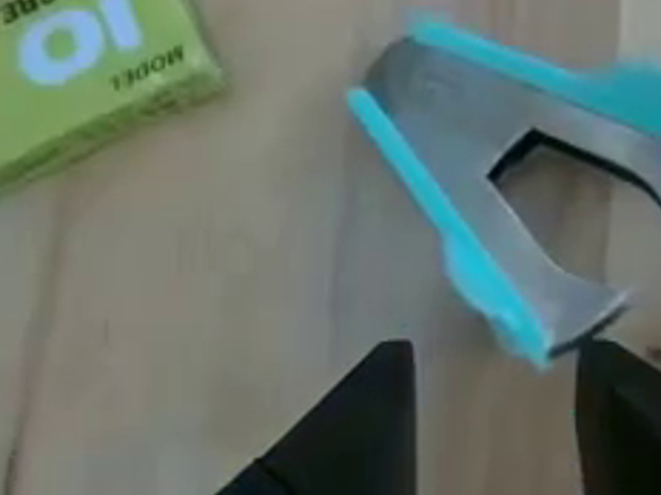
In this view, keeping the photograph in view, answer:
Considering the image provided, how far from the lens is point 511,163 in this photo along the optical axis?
0.14 meters

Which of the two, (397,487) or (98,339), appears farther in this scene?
(98,339)

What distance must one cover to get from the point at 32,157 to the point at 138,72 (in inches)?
0.87

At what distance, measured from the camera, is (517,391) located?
0.14m

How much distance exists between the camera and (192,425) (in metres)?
0.15

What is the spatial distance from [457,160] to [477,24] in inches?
1.01

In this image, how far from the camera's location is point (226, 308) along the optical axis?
0.501 feet

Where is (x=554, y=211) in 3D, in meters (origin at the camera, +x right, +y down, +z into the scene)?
(0.036, -0.006, 0.146)

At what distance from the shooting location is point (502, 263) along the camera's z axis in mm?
138

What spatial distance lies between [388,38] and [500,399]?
0.06 m

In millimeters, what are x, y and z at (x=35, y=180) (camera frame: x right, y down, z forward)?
(-49, -11, 160)

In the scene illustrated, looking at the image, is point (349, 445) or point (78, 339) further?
point (78, 339)

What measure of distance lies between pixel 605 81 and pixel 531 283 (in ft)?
0.11

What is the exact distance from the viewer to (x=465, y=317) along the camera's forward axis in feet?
0.48

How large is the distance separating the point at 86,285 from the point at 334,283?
0.04 m

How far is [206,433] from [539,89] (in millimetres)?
76

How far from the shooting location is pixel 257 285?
0.500ft

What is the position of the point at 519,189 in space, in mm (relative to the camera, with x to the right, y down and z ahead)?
(31, -9, 147)

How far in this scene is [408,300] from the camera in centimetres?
14.8

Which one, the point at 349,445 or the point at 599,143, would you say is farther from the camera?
the point at 599,143

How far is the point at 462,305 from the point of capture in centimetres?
14.6
